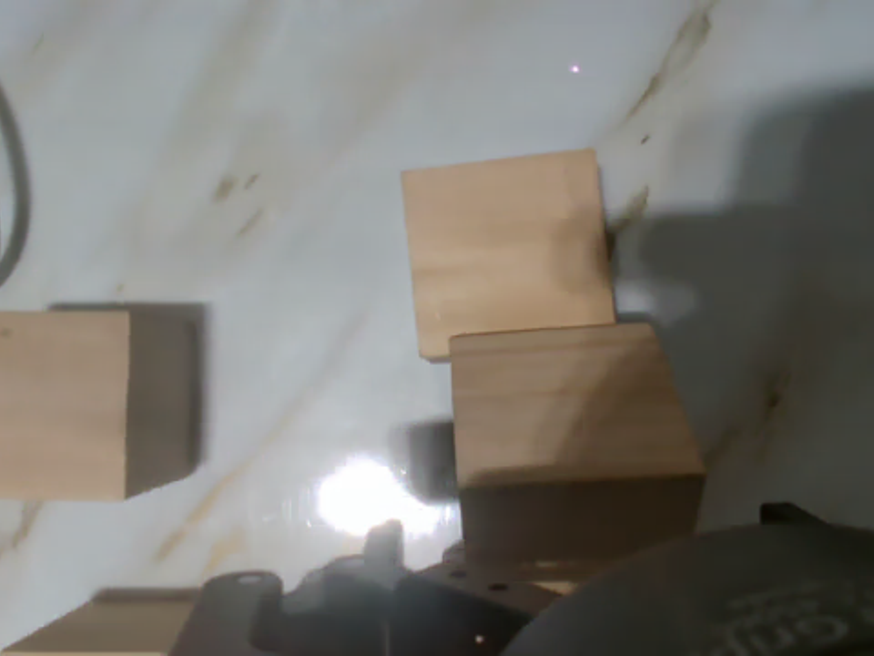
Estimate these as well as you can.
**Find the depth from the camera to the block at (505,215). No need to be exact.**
Roughly 10 in from the viewpoint.

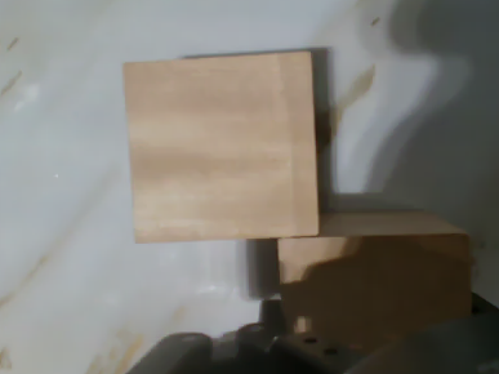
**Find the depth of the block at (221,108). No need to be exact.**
Roughly 7 in from the viewpoint.

